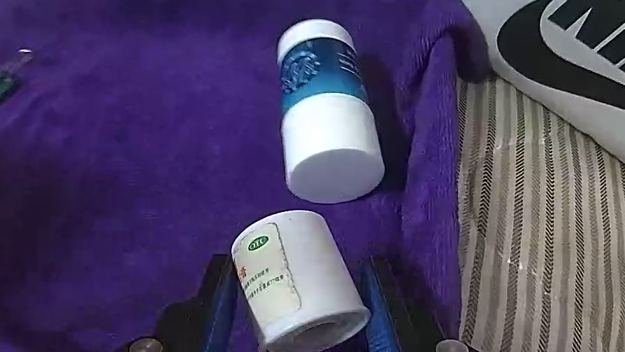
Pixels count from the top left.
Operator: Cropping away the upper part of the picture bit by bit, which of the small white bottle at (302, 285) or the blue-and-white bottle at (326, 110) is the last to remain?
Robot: the small white bottle
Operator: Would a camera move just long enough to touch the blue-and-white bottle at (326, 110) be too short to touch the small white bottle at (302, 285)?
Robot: no
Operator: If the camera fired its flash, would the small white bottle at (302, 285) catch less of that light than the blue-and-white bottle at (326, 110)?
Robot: no
